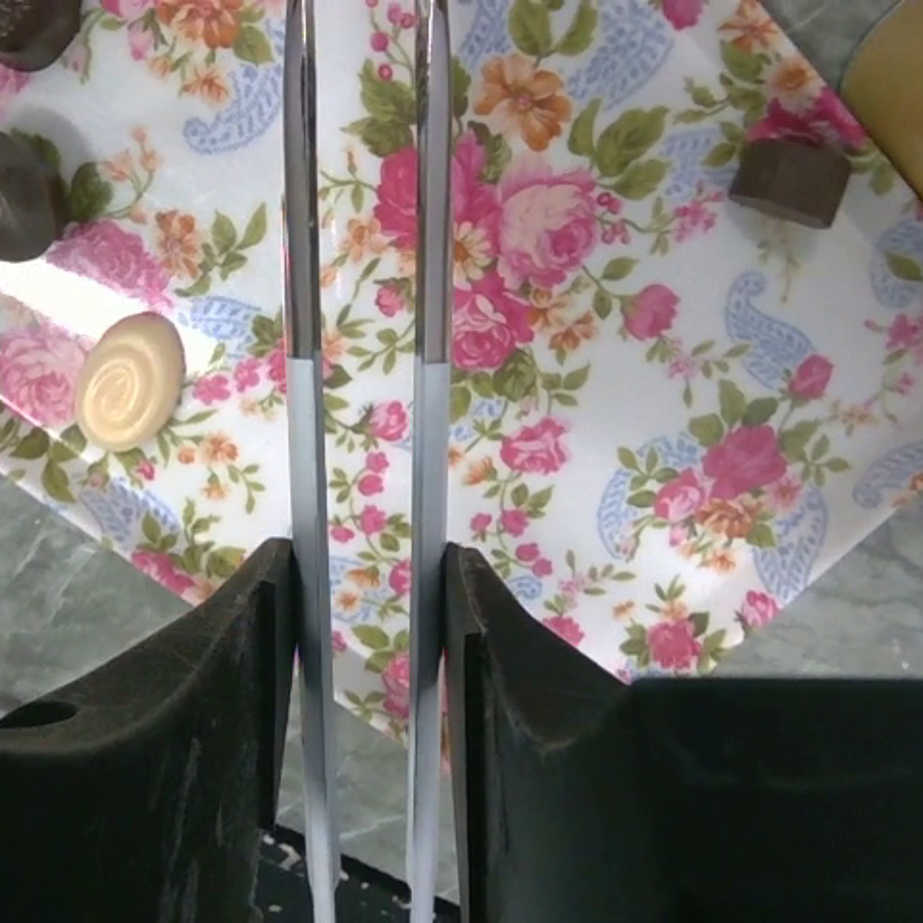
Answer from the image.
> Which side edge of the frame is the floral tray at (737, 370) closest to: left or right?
Right.
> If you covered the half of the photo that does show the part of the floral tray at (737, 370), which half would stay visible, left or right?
Left.
